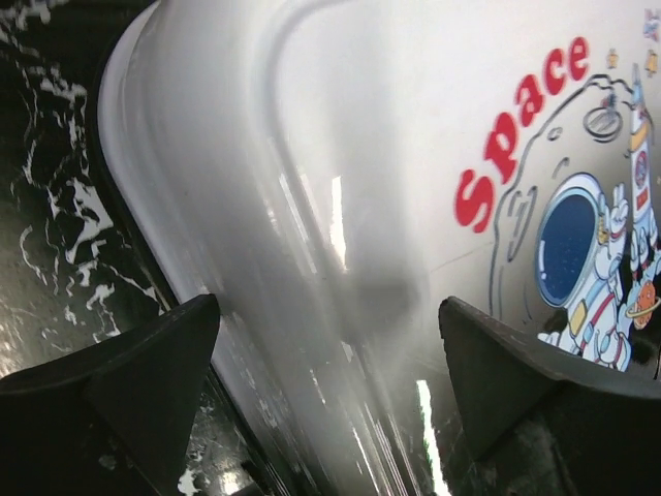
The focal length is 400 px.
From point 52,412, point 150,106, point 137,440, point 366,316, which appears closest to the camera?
point 52,412

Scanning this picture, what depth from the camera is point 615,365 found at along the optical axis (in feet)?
0.971

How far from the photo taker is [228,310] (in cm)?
15.1

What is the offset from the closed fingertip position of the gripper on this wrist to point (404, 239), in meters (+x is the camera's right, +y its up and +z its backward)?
(0.029, 0.024, -0.001)

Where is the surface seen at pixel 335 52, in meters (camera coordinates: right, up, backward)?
(0.001, 0.061, -0.123)

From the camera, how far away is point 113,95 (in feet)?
0.486

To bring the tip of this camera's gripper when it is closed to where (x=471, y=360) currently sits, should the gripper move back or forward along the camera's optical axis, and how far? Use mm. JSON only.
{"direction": "back", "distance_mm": 35}

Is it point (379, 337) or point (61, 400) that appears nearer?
point (61, 400)

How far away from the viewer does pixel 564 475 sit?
0.070 m

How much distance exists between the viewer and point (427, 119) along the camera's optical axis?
0.149m

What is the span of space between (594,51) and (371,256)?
18.0cm

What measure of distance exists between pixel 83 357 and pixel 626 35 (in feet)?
0.994

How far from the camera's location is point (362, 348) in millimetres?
147

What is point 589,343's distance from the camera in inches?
10.50

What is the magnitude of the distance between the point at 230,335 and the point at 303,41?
0.355ft

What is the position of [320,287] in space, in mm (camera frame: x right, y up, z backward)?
(-4, -12, -135)

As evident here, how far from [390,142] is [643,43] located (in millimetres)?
217

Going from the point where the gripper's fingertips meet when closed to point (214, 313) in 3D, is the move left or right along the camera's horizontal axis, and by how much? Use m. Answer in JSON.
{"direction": "left", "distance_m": 0.040}

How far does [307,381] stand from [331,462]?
0.043 meters

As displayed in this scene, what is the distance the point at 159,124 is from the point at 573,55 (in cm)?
20.1

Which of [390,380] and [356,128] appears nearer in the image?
[356,128]

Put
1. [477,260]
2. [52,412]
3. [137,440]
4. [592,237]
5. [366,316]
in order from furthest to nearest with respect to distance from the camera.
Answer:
[592,237] > [477,260] > [366,316] > [137,440] > [52,412]

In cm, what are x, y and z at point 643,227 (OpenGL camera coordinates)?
(22.8, 1.7, -29.1)

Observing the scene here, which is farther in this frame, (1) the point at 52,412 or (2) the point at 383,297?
(2) the point at 383,297

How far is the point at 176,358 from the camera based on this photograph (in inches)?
4.34

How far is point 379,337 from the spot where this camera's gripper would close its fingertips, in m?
0.023

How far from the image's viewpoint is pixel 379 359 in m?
0.152
